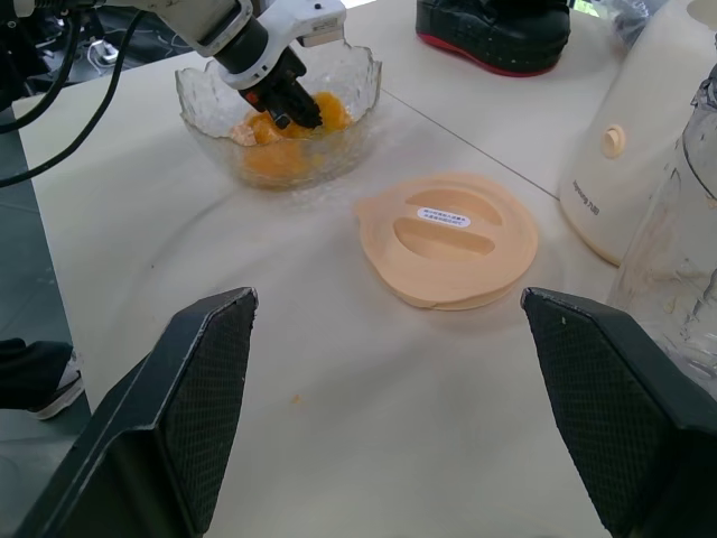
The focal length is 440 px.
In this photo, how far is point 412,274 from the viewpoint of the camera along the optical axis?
30.2 centimetres

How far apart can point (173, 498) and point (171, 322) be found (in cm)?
2.8

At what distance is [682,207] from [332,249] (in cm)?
23.5

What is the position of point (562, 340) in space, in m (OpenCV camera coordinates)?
(0.039, 0.013, 0.083)

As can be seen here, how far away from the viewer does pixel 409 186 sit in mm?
357

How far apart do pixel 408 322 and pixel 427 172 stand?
0.172 meters

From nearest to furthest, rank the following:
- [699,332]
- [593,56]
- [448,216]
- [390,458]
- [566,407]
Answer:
[566,407] → [699,332] → [390,458] → [448,216] → [593,56]

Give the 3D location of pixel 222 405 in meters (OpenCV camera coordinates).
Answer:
(-0.023, 0.024, 0.078)

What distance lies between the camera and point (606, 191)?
30.8 cm

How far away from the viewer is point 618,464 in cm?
6.6

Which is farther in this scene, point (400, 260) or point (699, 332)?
point (400, 260)

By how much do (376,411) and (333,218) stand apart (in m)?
0.172

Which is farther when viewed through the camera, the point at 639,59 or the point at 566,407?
the point at 639,59

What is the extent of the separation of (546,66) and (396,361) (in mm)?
445

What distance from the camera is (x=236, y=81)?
0.353m

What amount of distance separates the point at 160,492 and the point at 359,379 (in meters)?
0.215

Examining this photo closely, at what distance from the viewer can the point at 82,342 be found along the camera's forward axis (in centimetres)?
29.9

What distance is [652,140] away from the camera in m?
0.271

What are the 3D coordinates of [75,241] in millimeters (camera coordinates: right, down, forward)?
(-232, -22, 366)

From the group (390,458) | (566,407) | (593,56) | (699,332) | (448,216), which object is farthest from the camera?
(593,56)

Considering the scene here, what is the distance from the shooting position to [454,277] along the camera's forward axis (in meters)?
0.298

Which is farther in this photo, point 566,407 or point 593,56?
point 593,56

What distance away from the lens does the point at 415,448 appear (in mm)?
241
